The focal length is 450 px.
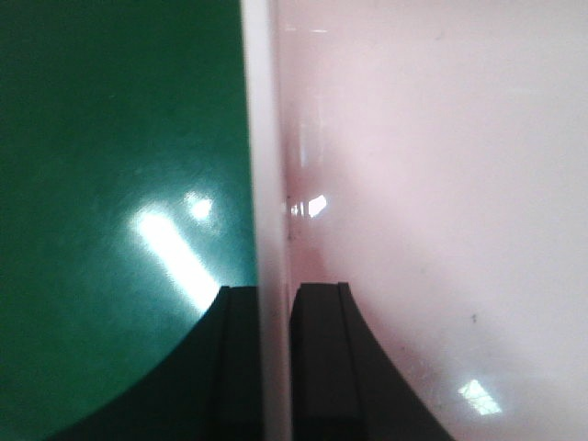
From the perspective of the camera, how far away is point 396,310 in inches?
7.72

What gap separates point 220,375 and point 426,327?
140mm

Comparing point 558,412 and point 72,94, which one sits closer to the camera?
point 558,412

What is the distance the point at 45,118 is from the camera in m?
0.321

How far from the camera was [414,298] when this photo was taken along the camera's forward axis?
0.642ft

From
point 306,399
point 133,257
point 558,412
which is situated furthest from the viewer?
point 133,257

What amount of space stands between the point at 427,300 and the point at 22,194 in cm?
26.8

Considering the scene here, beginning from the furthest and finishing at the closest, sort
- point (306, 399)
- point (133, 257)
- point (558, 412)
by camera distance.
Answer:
point (133, 257), point (558, 412), point (306, 399)

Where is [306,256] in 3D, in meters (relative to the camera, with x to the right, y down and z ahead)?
(0.010, 0.025, 0.200)

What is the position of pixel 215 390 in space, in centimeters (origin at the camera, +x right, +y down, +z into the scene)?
(-1.1, 3.0, 7.3)

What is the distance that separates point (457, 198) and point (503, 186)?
1.9 cm

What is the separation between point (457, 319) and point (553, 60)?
11.6 centimetres

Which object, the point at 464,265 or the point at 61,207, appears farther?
the point at 61,207

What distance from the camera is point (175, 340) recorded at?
29.4 cm

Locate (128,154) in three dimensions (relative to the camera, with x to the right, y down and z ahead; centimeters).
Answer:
(-10.8, -3.2, 31.8)

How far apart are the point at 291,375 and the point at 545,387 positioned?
0.517 ft

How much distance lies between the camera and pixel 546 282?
192 millimetres

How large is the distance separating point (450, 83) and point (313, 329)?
0.145 m

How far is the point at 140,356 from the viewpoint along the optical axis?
0.293 metres

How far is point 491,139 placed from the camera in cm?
19.3

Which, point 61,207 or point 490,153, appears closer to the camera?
point 490,153

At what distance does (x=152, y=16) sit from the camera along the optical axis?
13.30 inches

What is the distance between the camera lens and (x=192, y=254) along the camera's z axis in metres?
0.307
